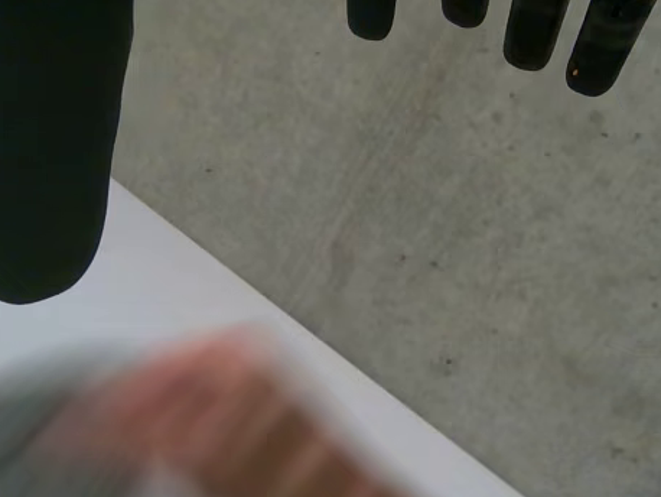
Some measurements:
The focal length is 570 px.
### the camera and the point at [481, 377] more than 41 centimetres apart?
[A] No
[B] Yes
[B] Yes

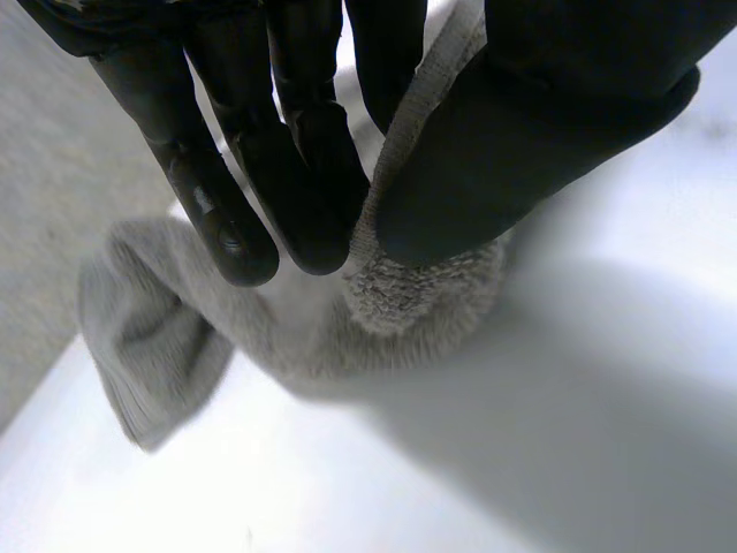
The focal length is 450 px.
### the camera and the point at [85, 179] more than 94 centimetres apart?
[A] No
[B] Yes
[A] No

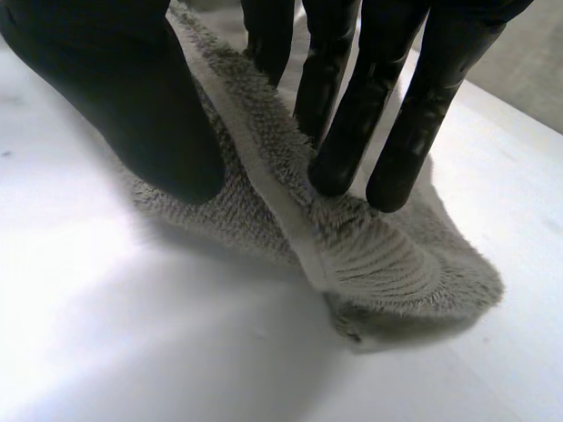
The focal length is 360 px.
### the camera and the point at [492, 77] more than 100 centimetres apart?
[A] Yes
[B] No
[B] No

